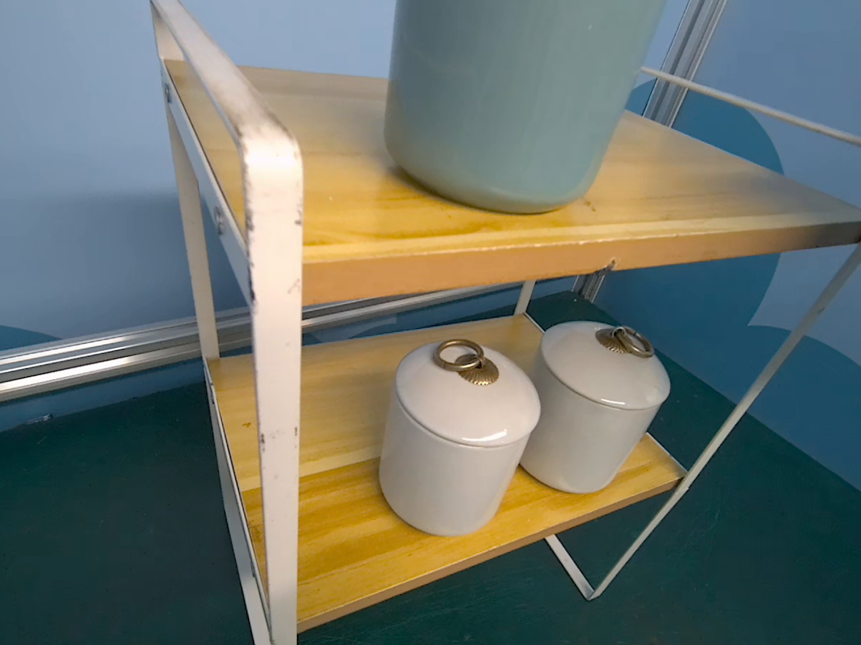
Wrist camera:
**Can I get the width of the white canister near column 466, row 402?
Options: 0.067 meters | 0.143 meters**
0.067 meters

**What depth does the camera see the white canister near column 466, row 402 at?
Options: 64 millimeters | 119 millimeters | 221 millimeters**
221 millimeters

